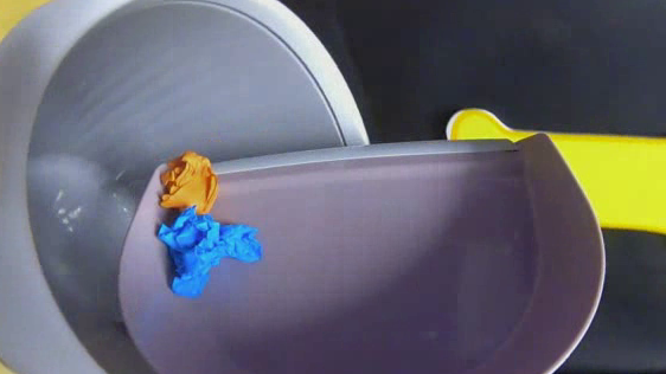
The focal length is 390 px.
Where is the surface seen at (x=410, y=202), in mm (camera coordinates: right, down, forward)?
(35, 8, 170)

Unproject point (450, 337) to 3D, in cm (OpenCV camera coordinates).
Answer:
(4.7, 6.7, 13.5)

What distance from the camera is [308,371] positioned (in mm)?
134

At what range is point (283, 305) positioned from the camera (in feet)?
0.505

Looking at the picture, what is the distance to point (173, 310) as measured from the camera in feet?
0.469

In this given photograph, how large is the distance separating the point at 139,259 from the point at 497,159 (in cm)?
17.3

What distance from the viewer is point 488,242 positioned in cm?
15.6

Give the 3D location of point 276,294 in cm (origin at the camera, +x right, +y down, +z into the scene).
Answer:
(-2.5, 5.2, 15.8)

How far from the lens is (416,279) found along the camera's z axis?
6.00 inches

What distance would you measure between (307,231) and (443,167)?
7.3 centimetres

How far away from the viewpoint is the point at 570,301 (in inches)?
4.52

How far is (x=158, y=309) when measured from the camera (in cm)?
13.6

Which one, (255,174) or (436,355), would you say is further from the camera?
(255,174)

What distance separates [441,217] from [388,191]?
0.028 m

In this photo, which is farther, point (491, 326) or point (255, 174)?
point (255, 174)

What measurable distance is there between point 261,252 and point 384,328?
6.7cm

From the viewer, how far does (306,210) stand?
0.574 ft

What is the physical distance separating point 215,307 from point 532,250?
14.6cm

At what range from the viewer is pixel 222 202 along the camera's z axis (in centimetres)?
18.2

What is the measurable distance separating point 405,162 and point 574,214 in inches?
3.22
